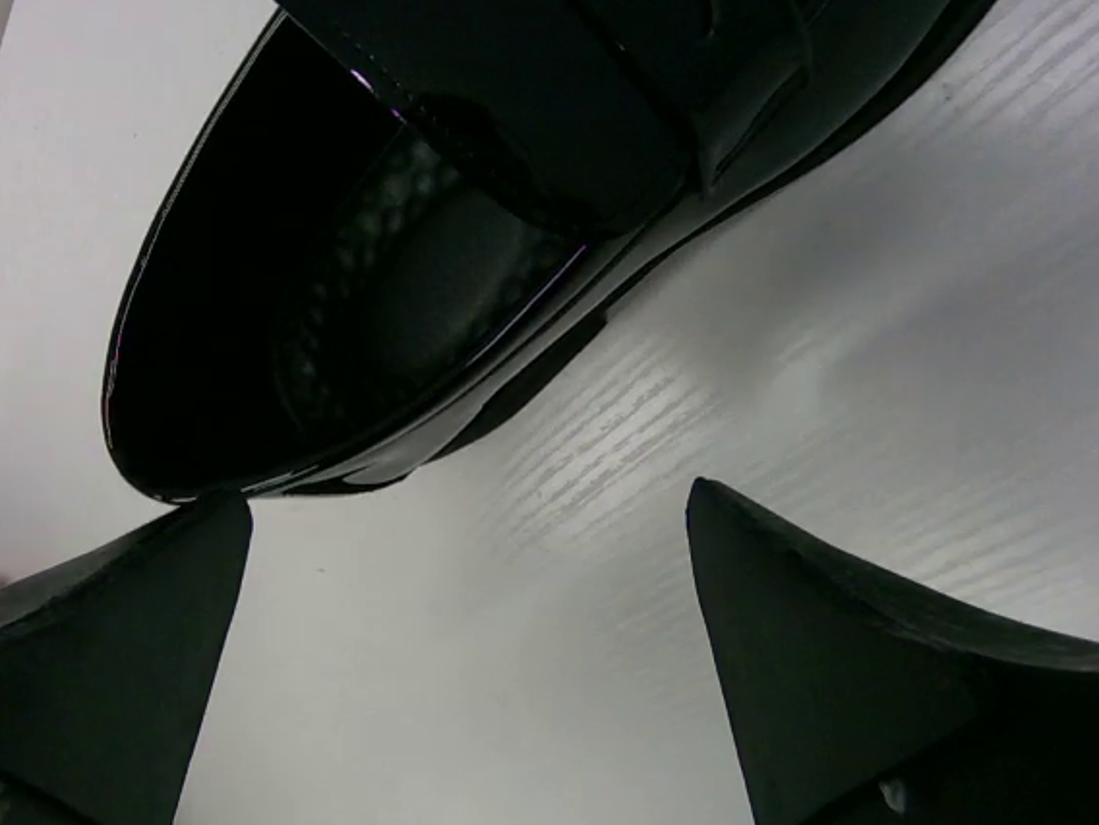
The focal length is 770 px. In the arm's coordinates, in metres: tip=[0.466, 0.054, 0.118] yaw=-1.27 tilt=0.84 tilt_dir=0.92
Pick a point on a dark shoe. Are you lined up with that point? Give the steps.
Dark shoe: at (587, 155)
Where the gripper would land, going straight down: (638, 413)
Error right in the picture ≈ 0.025 m (as if seen from straight overhead; perspective puts the point's pixel left of the landing spot)
Error up in the picture ≈ 0.063 m
Picture right, in the arm's axes = (cos(yaw), sin(yaw)) = (cos(-1.27), sin(-1.27)) = (0.296, -0.955)
Picture up, in the arm's axes = (-sin(yaw), cos(yaw)) = (0.955, 0.296)
Move = error right · picture right + error up · picture up = 0.025 · (0.296, -0.955) + 0.063 · (0.955, 0.296) = (0.068, -0.005) m
New position = tip + move = (0.466, 0.054) + (0.068, -0.005) = (0.534, 0.049) m
Distance to move = √(0.068² + (-0.005)²) = 0.068 m
Lined up (within 0.02 m)? 0.068 ≥ 0.02, so no
